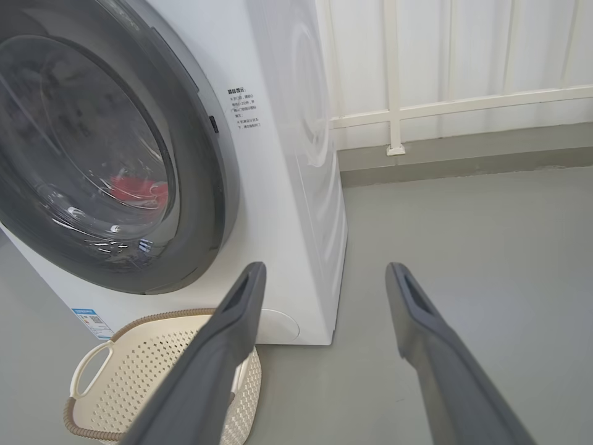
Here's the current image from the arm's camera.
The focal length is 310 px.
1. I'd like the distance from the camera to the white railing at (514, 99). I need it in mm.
about 913 mm
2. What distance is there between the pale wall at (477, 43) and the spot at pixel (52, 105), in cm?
about 108.8 cm
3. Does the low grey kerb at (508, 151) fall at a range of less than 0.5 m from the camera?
no
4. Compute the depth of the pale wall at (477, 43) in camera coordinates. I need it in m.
about 0.886 m
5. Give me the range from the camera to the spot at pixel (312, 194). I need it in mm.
about 467 mm
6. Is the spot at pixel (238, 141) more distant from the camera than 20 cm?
yes
